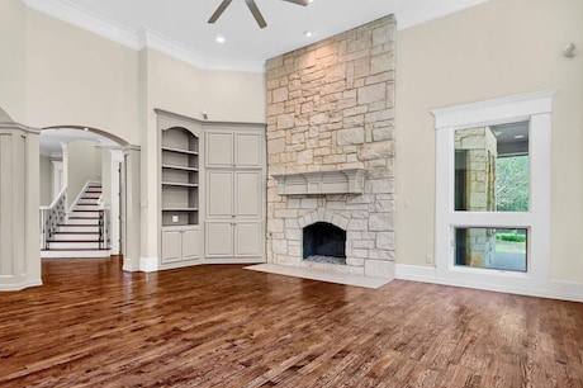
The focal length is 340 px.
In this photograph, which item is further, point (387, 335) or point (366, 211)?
point (366, 211)

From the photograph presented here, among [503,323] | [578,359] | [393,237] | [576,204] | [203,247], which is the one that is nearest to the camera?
[578,359]

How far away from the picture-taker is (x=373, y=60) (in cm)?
551

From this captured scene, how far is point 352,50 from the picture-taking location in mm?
5729

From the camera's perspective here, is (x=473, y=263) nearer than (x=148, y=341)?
No

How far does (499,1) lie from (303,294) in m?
4.47

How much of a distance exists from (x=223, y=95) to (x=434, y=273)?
4844 millimetres

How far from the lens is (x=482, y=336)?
289 centimetres

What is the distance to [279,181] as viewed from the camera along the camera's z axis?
20.8 feet

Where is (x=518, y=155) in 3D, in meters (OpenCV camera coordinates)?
(2.87, -0.48, 4.56)

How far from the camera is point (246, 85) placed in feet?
22.3

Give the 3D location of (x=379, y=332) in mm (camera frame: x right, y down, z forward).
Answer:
(740, 1182, 2907)

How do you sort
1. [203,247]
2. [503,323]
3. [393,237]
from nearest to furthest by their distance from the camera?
[503,323], [393,237], [203,247]

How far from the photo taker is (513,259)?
14.8 ft

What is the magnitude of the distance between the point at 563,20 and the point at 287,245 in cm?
486

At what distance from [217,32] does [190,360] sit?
5.17 meters

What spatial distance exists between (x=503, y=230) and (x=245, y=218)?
13.7ft

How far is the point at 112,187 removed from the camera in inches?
330

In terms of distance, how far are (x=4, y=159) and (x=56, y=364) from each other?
10.5 ft

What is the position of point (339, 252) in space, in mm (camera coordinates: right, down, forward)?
(832, 1063, 6141)

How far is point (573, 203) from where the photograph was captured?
411 cm

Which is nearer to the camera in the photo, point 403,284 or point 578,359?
point 578,359

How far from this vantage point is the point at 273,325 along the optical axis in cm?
305
